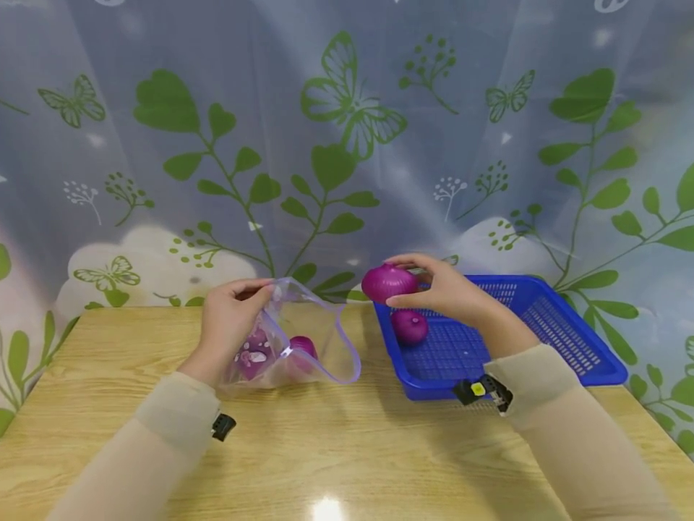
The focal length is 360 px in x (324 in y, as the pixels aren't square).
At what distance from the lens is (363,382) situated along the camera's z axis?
621mm

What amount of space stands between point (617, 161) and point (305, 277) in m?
0.546

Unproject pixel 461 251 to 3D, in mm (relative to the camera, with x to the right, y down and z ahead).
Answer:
(217, -19, 715)

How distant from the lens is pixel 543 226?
0.708 metres

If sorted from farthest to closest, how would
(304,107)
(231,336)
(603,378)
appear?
(603,378)
(304,107)
(231,336)

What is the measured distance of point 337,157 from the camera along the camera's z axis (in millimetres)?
509

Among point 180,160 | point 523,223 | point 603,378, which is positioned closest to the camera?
point 180,160

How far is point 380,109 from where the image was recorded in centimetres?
50.6

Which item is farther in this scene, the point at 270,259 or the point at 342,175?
the point at 270,259

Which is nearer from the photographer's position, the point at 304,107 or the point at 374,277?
the point at 304,107

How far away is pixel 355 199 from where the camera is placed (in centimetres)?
56.9

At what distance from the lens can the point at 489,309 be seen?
1.441 ft

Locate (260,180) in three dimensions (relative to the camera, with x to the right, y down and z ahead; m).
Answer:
(-0.132, -0.135, 0.543)

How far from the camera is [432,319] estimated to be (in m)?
0.743

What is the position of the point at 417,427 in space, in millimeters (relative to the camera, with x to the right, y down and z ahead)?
(106, 283, 567)

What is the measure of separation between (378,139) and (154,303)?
566mm

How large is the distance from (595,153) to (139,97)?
67.7 cm

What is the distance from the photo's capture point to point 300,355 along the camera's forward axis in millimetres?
464

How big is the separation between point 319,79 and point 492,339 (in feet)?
1.328

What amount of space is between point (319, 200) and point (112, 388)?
474mm

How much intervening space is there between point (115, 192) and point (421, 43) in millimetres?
493

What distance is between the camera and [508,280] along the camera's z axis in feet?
2.527

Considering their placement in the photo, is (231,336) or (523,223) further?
(523,223)
